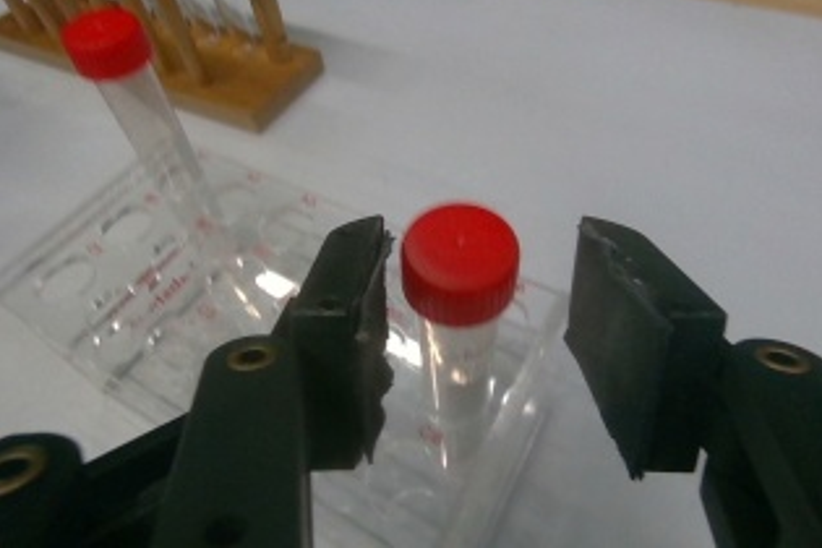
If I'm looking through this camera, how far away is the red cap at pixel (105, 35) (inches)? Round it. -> around 6 in
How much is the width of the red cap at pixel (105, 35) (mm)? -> around 20 mm
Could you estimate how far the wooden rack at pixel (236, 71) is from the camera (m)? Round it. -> around 0.33 m
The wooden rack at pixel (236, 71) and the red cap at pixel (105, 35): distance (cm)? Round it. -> around 19 cm
